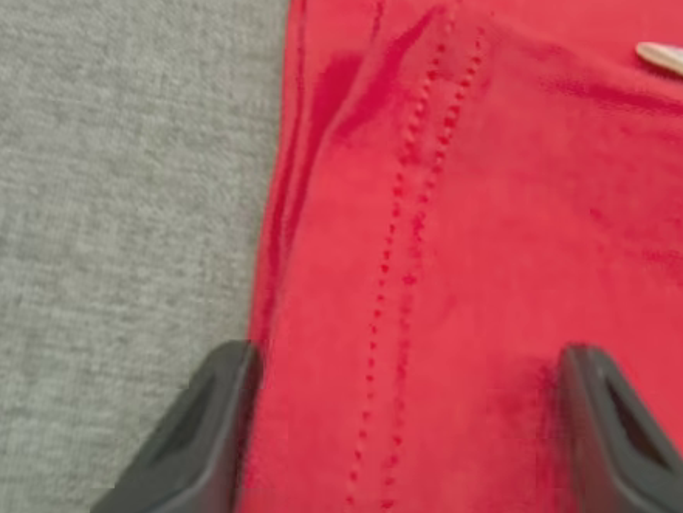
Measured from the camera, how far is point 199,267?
0.10 metres

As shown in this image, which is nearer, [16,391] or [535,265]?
[16,391]

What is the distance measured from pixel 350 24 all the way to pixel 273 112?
23 millimetres

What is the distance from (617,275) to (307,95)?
0.06 metres

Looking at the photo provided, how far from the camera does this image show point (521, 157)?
0.12 metres

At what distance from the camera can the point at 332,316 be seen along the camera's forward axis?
105 mm

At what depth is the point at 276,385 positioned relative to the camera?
0.10m

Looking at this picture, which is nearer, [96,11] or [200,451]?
[200,451]

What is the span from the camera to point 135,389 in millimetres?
95

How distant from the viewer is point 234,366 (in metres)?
0.10

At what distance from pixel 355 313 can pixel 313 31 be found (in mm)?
50

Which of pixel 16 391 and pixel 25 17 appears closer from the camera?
pixel 16 391

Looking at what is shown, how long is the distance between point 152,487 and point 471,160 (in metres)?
0.07

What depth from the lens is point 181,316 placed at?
100 millimetres

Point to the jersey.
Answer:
(417,475)

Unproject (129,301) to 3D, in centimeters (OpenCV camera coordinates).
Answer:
(-2.8, 0.6, 10.0)

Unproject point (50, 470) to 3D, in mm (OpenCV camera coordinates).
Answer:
(-34, 25, 88)

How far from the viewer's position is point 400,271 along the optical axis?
0.11 m
